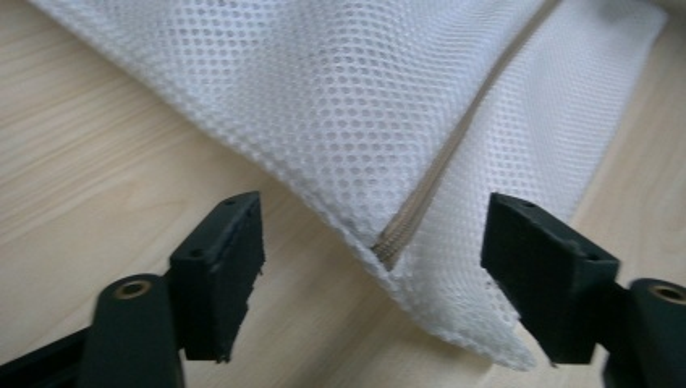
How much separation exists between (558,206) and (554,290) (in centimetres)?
10.5

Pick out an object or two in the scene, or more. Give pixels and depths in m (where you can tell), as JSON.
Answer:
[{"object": "zipper", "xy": [440, 173], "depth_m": 0.140}, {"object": "mesh", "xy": [340, 97]}]

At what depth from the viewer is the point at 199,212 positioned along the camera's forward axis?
5.55 inches

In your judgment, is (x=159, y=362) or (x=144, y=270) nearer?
(x=159, y=362)

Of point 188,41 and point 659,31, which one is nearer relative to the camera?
point 188,41

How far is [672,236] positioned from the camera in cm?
16.2

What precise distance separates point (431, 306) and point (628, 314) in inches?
2.17

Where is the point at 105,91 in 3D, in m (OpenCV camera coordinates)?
(-0.114, -0.049, 0.168)

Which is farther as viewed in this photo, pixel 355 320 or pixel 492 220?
pixel 355 320

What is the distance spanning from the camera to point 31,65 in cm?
17.0

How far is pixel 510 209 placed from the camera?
0.09 m

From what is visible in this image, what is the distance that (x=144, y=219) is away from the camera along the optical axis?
0.449 ft

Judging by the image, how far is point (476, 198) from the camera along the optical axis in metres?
0.14

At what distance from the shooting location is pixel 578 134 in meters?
0.19

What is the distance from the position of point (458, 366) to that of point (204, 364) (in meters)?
0.09

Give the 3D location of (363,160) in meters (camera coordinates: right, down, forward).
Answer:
(0.007, -0.011, 0.115)

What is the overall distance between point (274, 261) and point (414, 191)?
59mm

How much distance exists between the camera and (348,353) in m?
0.12
